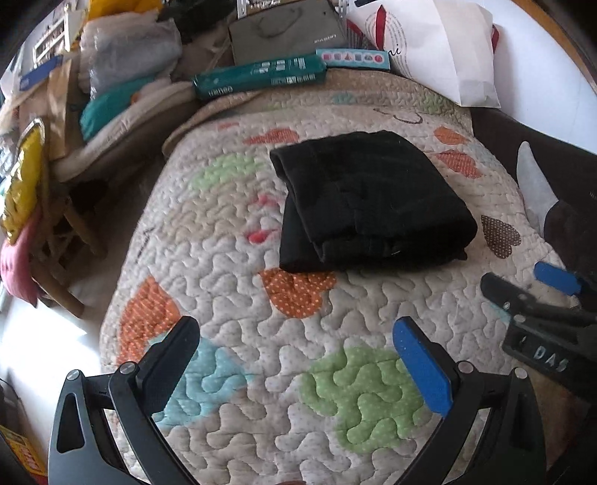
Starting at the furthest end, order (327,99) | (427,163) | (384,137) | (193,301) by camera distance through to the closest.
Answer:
(327,99) > (384,137) > (427,163) > (193,301)

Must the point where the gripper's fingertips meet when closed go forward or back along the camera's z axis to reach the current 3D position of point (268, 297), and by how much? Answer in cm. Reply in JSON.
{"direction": "forward", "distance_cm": 4.9}

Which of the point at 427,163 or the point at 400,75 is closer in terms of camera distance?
the point at 427,163

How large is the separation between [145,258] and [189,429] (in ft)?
0.60

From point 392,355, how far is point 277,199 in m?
0.20

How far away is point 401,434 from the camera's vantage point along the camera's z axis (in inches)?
4.10

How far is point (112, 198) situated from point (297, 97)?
106.7cm

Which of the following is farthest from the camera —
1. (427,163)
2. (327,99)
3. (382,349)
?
(327,99)

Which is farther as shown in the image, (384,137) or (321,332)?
(384,137)

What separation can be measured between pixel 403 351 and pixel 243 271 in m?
0.14

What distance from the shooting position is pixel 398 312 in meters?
0.17

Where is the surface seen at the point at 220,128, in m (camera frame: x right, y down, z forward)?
(-0.153, -0.244, 0.395)

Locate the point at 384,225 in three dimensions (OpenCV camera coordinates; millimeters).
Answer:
(65, -19, 160)

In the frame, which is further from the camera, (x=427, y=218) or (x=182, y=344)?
(x=427, y=218)

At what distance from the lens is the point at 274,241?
0.701 feet

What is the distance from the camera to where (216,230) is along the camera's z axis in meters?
0.22

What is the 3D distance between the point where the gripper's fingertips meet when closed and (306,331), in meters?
0.04

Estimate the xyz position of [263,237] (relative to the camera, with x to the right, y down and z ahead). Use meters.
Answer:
(-0.031, -0.013, 0.218)

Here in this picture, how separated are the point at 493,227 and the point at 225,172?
1.216 ft

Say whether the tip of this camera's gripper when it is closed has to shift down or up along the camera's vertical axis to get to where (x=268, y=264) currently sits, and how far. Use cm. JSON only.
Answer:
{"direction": "up", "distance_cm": 2.3}

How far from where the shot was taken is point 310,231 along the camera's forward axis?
170mm

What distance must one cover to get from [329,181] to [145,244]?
0.22 metres

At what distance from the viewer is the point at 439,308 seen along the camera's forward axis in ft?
0.54

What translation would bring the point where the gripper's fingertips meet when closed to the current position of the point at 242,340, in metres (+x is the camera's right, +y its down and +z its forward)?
(-0.040, 0.032, 0.027)

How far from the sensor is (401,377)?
0.435ft

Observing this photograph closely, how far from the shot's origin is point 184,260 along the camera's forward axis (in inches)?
8.05

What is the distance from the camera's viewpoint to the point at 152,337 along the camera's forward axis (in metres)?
0.16
